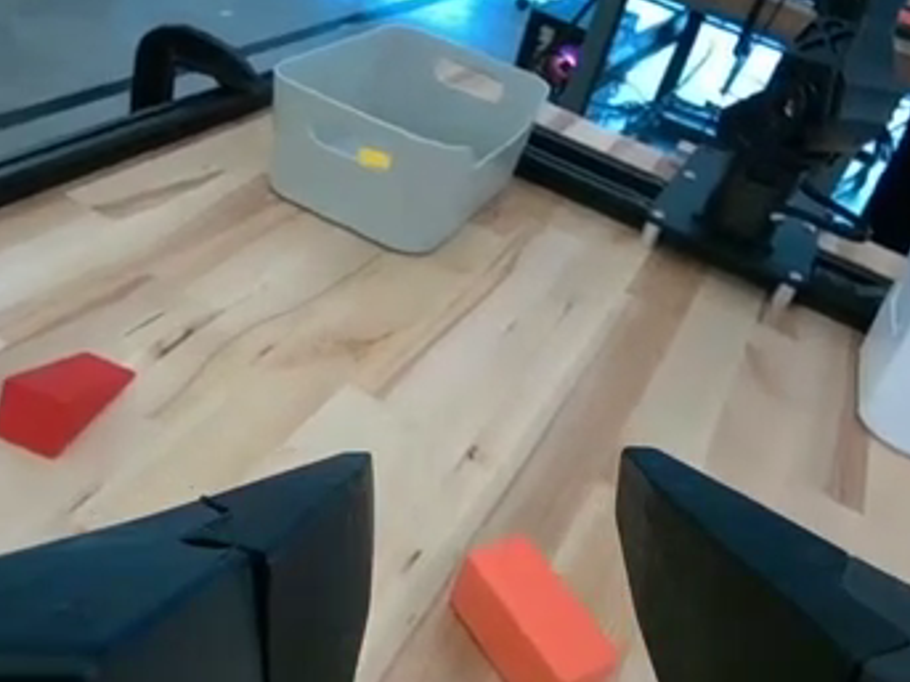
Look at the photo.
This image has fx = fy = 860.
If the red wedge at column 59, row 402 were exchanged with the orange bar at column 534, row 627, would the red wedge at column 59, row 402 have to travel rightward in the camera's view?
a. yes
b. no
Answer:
a.
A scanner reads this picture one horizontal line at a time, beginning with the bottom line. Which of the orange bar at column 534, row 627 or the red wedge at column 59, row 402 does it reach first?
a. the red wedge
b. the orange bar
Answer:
b.
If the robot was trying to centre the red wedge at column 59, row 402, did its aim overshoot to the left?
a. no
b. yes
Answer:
a.
